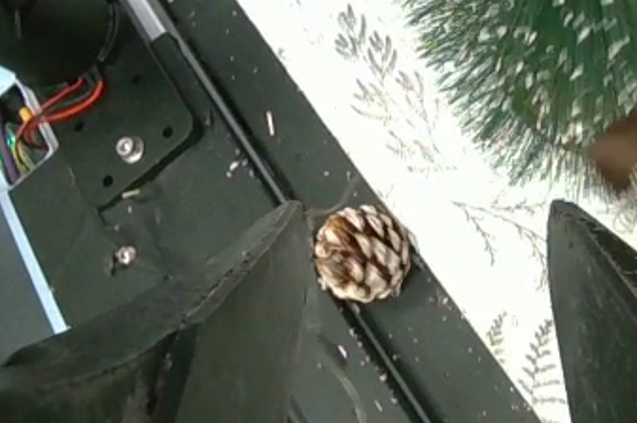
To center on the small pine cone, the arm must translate left.
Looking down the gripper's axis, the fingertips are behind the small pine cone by 9.1 cm.
